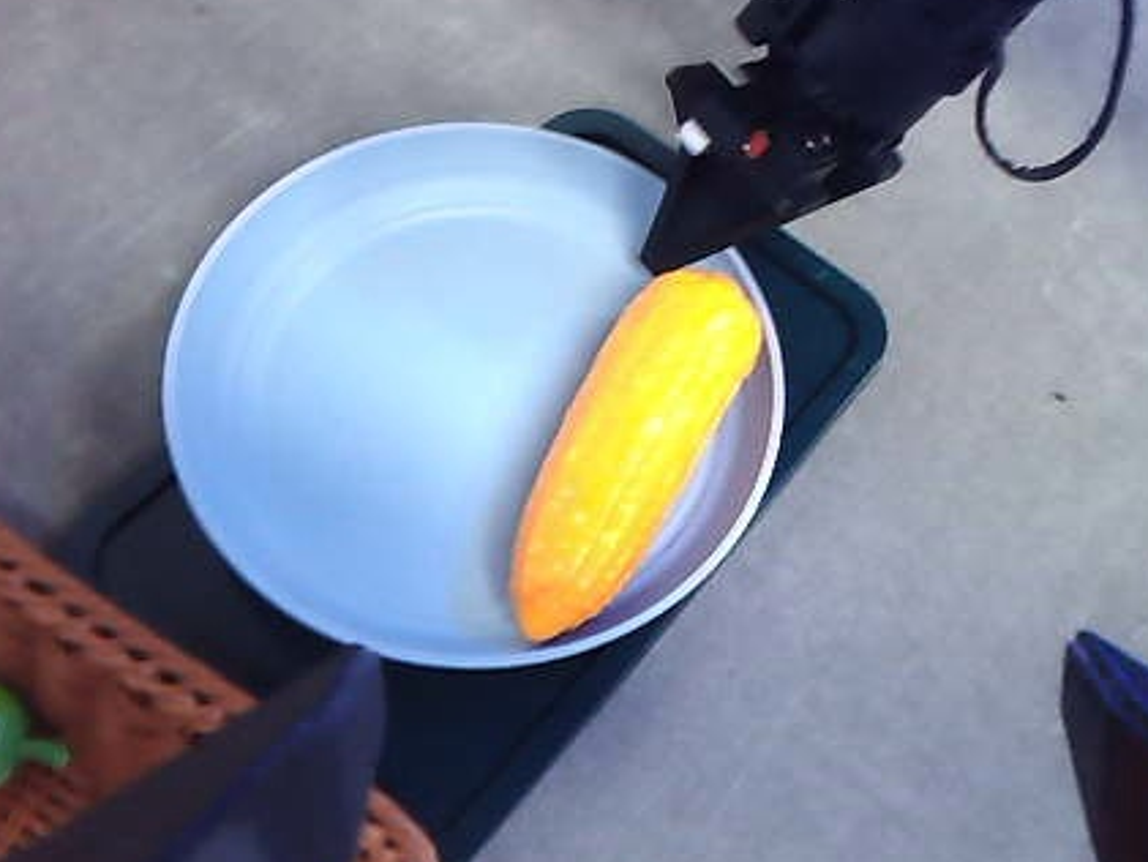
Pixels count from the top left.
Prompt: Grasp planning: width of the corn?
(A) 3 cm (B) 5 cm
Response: (B)

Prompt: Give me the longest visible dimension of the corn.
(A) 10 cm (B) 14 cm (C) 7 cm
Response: (B)

